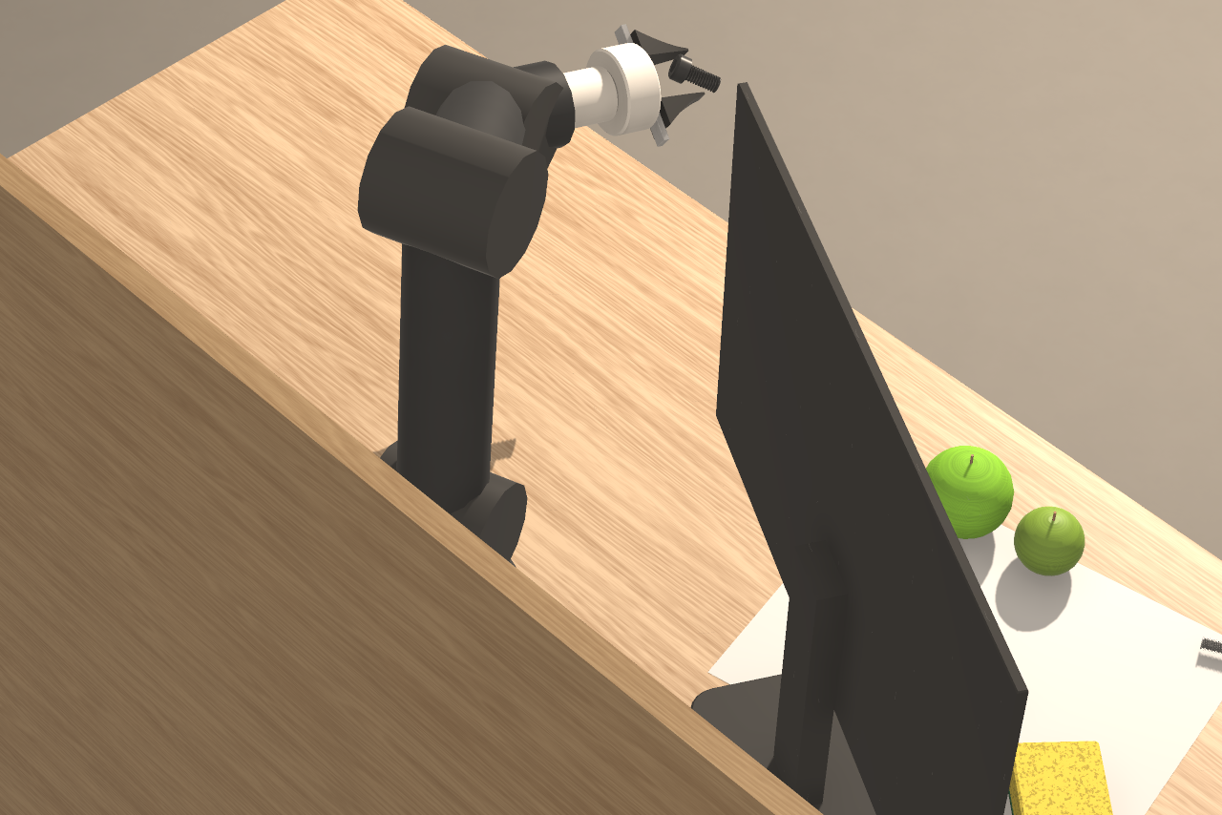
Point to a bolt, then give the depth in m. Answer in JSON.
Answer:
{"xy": [692, 73], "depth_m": 2.594}

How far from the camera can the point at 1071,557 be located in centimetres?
248.6

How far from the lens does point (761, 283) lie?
2.23 meters

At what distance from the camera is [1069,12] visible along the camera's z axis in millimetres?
4129

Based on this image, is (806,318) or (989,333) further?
(989,333)

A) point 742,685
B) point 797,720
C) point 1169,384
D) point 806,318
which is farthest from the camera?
point 1169,384

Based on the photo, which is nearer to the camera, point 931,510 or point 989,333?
point 931,510

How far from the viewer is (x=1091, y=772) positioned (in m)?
2.33

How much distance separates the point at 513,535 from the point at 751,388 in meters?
0.25

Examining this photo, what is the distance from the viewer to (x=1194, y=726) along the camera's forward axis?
7.900 feet

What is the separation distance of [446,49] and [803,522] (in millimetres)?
564

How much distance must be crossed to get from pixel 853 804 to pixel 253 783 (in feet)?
1.61

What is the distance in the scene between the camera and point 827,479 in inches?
84.40

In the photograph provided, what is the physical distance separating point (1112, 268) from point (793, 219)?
174.4cm

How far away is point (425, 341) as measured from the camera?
2216mm

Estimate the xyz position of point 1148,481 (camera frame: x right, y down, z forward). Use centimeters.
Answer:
(66.2, 9.1, 350.6)

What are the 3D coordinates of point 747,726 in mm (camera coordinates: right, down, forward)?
(115, 268, 2388)

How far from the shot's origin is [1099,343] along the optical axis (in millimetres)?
3669
